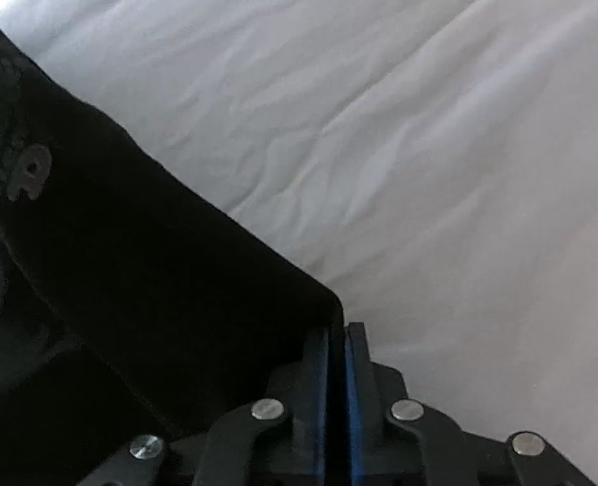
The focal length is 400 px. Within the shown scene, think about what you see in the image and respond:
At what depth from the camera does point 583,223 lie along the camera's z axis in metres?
0.158

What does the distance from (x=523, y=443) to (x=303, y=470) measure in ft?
0.138

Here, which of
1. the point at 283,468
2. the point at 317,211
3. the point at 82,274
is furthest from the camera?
the point at 317,211

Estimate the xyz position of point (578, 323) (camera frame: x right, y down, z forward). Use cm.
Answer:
(12.6, 3.8, 14.6)

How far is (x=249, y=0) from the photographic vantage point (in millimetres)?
195

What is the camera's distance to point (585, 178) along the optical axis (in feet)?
0.539

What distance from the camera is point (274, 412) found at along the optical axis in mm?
75

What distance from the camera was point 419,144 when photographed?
16.8 cm

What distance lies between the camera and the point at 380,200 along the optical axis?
0.160 m

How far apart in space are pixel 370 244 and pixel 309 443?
96mm

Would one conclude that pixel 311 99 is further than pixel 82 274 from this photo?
Yes

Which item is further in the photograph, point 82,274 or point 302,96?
point 302,96

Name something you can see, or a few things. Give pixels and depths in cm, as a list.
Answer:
- black pants (87, 222): 11.5 cm

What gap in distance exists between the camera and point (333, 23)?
0.189 metres

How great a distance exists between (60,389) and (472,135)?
20.8 cm

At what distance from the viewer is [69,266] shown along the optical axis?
0.112 m

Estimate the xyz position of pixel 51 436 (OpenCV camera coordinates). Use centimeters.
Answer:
(-10.0, 7.7, 12.3)

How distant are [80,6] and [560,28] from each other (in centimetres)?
32.2
